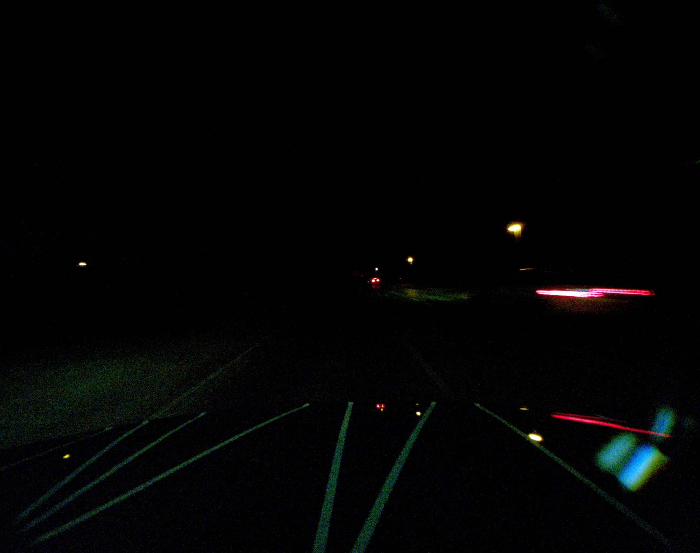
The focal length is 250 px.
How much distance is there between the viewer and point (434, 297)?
17.9 m

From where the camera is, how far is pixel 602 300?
4.94m

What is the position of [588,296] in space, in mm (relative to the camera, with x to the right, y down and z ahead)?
(5061, 373, 5251)

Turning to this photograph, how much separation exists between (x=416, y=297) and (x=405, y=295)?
2.33 meters

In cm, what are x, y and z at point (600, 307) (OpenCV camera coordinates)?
(507, 57, 500)

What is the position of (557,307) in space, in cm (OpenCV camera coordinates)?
(492, 68, 589)

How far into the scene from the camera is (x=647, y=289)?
4855 mm

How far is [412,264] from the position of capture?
40741 millimetres

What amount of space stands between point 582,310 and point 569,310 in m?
0.35

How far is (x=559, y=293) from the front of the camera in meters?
5.92

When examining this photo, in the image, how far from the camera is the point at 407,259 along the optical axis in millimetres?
49725

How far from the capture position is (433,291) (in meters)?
23.4

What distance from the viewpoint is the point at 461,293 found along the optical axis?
19482 millimetres

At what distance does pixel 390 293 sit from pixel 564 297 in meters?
18.1

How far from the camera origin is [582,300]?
531 centimetres
